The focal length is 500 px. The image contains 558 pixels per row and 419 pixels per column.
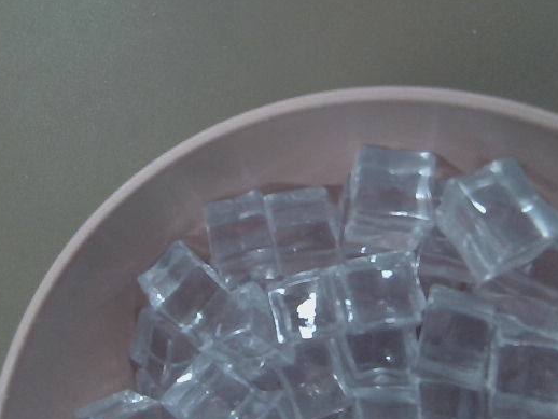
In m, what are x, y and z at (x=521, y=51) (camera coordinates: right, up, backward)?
(0.101, 0.066, -0.212)

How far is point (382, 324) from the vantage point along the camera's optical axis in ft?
0.500

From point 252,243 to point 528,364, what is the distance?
86 millimetres

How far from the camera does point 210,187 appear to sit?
0.496 feet

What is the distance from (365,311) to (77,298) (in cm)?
8.5

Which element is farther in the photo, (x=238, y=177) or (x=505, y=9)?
(x=505, y=9)

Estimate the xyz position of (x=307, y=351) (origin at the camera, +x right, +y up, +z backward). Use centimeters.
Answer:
(0.9, -4.3, -15.3)

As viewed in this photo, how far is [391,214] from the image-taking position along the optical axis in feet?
0.472

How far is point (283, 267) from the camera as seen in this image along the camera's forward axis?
15.9 cm

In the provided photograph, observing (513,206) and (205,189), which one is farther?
(205,189)

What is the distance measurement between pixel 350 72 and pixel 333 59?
0.010m

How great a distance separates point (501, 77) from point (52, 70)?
22.2cm

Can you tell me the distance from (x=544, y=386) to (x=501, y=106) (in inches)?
3.19

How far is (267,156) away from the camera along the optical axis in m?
0.146

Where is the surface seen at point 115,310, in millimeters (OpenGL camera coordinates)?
(-52, -33, -159)

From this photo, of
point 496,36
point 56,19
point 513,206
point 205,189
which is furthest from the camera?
point 56,19

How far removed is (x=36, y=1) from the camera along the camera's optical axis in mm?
273

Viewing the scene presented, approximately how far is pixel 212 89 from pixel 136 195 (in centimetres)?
12.1

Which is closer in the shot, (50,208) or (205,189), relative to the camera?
(205,189)

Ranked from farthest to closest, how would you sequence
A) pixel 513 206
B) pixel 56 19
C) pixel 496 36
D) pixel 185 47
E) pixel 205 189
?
pixel 56 19 → pixel 185 47 → pixel 496 36 → pixel 205 189 → pixel 513 206

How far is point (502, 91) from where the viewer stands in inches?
8.33

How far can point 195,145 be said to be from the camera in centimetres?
12.9

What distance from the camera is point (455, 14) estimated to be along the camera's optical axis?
8.69 inches
